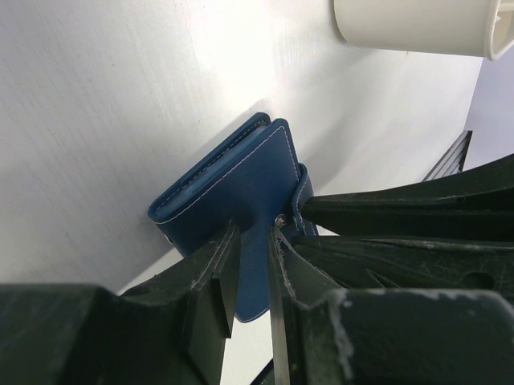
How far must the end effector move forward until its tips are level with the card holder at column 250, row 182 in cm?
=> 1.9 cm
